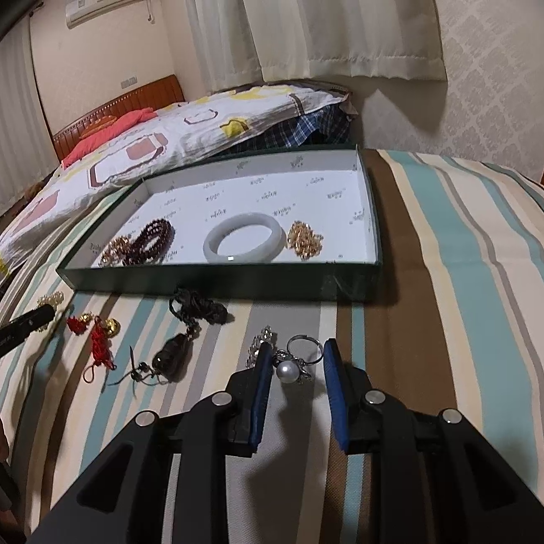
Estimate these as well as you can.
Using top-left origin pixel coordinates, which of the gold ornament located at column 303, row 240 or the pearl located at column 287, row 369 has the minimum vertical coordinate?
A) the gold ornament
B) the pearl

A) the gold ornament

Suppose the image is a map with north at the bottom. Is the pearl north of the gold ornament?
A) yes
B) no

A) yes

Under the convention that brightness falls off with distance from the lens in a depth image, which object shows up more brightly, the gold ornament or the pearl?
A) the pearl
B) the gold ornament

A) the pearl

